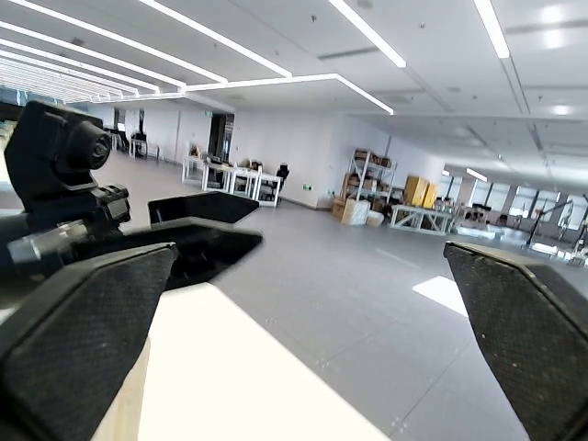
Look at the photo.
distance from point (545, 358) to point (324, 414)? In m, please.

Just about 0.420 meters.

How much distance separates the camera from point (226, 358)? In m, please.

Maybe 0.480 meters.

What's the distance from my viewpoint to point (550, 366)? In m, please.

About 0.060 meters from the camera.

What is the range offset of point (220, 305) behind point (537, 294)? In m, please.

0.570 meters more distance.

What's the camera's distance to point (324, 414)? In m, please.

Roughly 0.407 meters.

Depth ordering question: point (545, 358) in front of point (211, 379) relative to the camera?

yes

